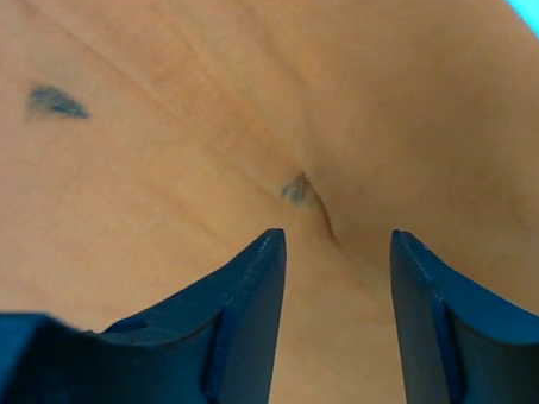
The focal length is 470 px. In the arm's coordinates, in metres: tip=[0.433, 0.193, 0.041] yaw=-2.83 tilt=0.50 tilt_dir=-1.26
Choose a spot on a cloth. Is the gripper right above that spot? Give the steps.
Cloth: at (257, 69)
Where the gripper would land: (337, 198)
Gap right in the image ≈ -0.026 m
Gap up in the image ≈ 0.049 m
Image right, in the arm's axes = (cos(yaw), sin(yaw)) = (cos(-2.83), sin(-2.83)) = (-0.952, -0.307)
Image up, in the arm's axes = (-sin(yaw), cos(yaw)) = (0.307, -0.952)
Move = gap right * image right + gap up * image up = -0.026 * (-0.952, -0.307) + 0.049 * (0.307, -0.952) = (0.040, -0.039) m
Target = tip + move = (0.433, 0.193) + (0.040, -0.039) = (0.473, 0.154) m
Distance to move = sqrt(0.040^2 + (-0.039)^2) = 0.056 m
Lined up (within 0.02 m)? 0.056 >= 0.02, so no
